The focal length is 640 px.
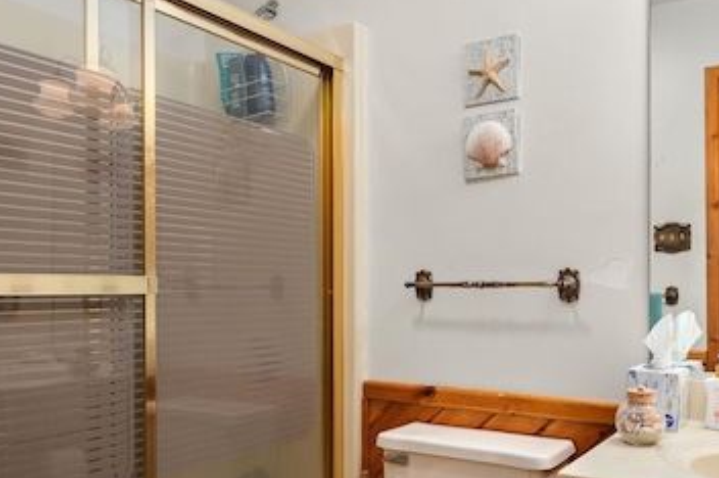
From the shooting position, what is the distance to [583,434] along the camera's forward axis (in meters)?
1.57

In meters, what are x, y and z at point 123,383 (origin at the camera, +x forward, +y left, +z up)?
(1.55, 0.52, -0.33)

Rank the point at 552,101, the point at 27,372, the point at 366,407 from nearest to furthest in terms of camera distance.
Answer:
the point at 27,372, the point at 552,101, the point at 366,407

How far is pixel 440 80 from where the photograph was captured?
1.94 m

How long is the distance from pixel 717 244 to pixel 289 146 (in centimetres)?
124

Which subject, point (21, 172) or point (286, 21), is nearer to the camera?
point (21, 172)

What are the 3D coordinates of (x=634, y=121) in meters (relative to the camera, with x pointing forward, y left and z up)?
(1.54, -0.70, 0.30)

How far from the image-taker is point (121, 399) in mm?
1544

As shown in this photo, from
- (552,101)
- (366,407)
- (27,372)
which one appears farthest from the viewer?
(366,407)

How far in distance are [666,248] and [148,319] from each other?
1.26m

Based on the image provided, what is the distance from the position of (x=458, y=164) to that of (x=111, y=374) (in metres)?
1.06

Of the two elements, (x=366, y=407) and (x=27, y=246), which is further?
(x=366, y=407)

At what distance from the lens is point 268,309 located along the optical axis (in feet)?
6.17

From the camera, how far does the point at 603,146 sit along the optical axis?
62.7 inches

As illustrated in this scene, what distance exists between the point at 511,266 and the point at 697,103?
64cm

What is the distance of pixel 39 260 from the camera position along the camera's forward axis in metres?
1.43

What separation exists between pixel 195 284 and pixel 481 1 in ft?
3.69

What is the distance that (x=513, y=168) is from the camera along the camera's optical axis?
1.75 m

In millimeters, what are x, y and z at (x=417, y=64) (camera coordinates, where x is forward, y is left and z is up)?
(1988, -191, 535)

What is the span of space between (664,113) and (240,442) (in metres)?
1.42

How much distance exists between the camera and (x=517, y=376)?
172cm

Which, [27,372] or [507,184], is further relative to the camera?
[507,184]

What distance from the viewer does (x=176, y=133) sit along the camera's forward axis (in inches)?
66.5
